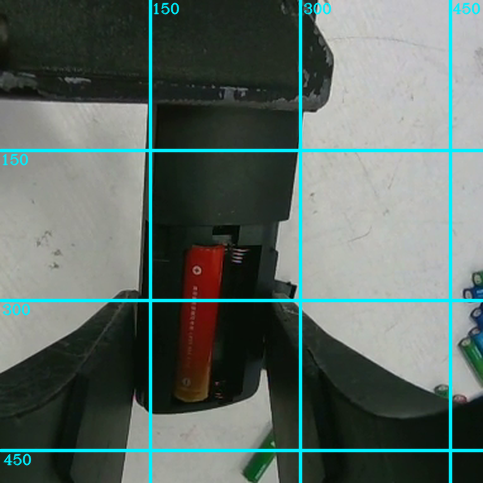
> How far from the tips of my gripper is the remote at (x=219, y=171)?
4.9 cm
